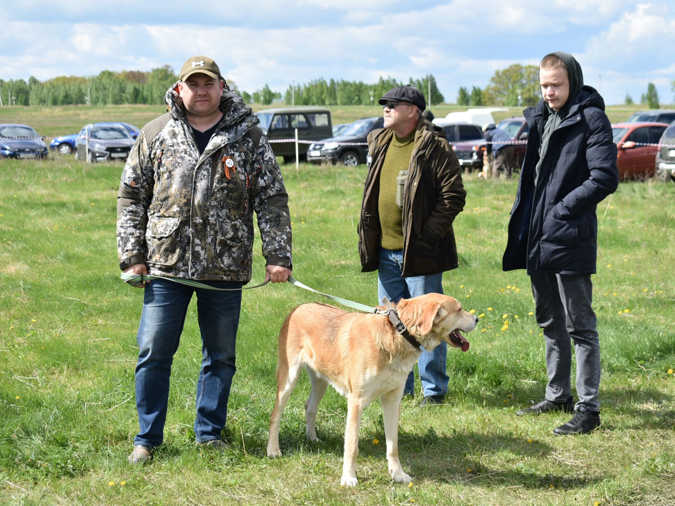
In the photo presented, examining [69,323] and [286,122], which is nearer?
[69,323]

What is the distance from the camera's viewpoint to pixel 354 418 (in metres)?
3.66

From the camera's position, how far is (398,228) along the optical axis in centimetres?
471

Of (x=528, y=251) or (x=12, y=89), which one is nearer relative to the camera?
(x=528, y=251)

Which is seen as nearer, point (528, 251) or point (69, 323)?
point (528, 251)

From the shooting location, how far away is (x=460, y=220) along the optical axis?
11.3m

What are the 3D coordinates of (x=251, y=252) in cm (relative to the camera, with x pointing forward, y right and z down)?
(386, -50, 0)

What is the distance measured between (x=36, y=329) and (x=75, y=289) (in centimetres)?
125

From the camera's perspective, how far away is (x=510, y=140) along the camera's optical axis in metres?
17.4

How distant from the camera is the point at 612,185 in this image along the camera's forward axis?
4001 millimetres

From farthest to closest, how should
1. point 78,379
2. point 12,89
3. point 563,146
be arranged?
point 12,89 > point 78,379 > point 563,146

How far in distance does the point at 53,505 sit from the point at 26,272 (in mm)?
5196

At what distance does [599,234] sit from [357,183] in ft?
18.8

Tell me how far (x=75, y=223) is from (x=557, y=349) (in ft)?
27.3

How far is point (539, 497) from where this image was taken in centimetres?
354

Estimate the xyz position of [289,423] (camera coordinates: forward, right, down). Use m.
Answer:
(4.39, -0.31, 1.12)

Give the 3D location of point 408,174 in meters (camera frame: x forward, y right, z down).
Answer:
(4.51, 0.48, -0.53)

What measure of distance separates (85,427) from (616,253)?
311 inches

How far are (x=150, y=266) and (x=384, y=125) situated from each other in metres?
1.88

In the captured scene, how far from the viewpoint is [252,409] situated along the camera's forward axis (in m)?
4.48

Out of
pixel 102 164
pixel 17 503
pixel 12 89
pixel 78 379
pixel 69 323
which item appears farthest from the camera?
pixel 12 89

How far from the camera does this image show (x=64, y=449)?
3.86 metres

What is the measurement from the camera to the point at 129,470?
3.65m
